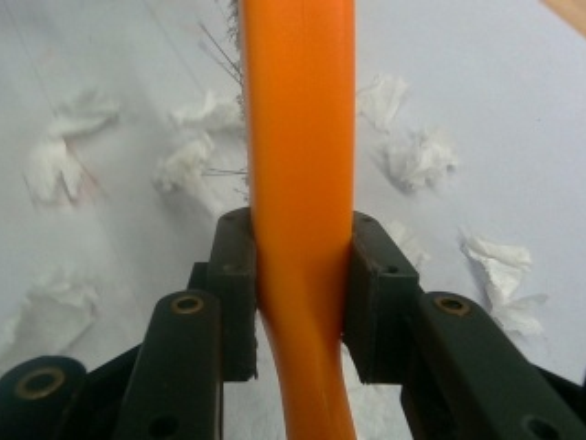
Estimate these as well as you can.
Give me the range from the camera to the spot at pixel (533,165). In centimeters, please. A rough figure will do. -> Looks like 27 centimeters.
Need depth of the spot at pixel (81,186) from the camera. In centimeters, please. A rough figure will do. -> Around 22 centimeters.
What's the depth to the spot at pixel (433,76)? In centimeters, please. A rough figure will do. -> Close to 30 centimeters.
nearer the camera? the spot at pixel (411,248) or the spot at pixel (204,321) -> The closer one is the spot at pixel (204,321).
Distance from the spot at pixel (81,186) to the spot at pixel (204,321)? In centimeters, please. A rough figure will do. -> Approximately 19 centimeters.
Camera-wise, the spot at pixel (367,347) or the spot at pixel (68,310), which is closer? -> Looks like the spot at pixel (367,347).
